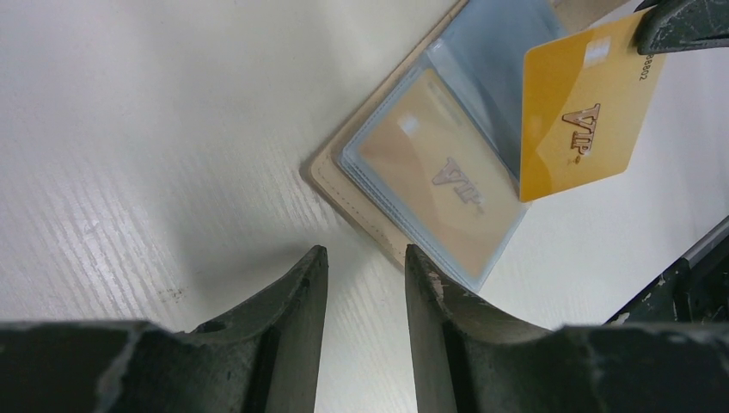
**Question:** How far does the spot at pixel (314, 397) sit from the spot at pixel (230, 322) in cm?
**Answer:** 4.8

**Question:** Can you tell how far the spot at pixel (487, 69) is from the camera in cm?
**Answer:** 17.5

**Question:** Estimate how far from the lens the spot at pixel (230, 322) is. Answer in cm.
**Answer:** 7.5

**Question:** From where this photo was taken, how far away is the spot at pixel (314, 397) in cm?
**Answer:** 10.8

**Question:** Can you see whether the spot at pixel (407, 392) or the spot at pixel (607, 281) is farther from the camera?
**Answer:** spot at pixel (607, 281)

